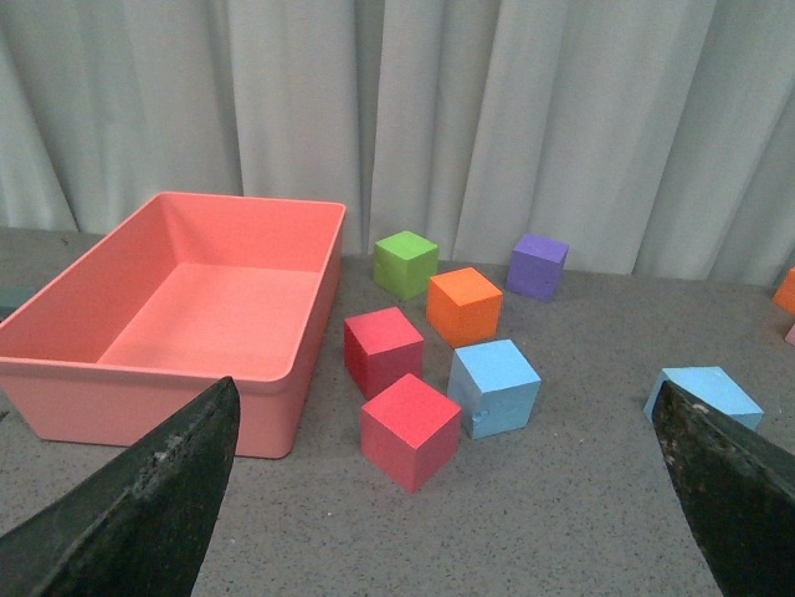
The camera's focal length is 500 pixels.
(1) How far do the arm's fingertips sit from the red cube at 410,422? Reply in plain English.
Solution: About 29.4 centimeters.
